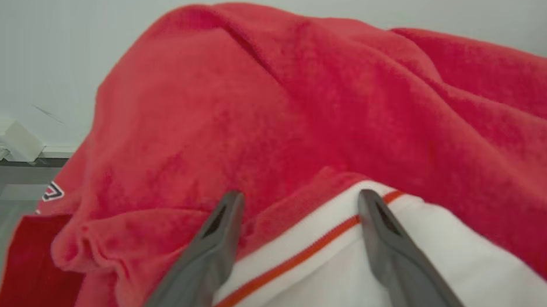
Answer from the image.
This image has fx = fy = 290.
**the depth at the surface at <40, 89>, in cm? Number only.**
38.4

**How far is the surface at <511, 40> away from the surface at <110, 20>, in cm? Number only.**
48.6

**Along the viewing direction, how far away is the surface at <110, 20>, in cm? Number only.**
37.2

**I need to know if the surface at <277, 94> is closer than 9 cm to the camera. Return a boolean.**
False

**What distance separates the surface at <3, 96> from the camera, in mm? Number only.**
386

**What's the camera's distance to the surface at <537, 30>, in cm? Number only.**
29.1

